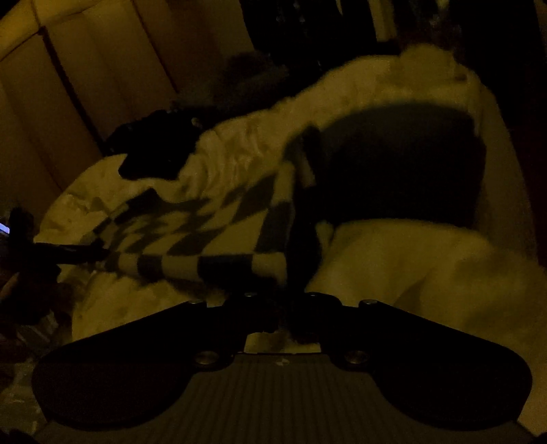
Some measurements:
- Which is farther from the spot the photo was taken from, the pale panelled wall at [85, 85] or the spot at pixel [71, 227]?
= pale panelled wall at [85, 85]
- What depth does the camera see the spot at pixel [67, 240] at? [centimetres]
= 39.5
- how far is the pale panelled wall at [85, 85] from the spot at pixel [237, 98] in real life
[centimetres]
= 136.6
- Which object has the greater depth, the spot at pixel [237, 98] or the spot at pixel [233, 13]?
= spot at pixel [233, 13]
